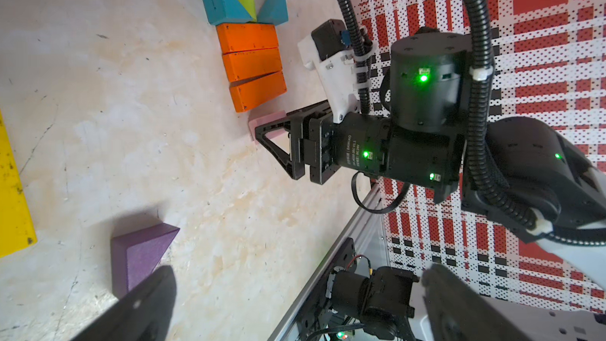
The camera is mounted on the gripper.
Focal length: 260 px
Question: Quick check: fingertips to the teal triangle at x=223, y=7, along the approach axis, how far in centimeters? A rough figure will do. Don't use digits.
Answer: twenty-two centimetres

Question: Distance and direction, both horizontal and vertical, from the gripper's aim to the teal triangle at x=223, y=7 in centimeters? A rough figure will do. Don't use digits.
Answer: left eight centimetres, up eight centimetres

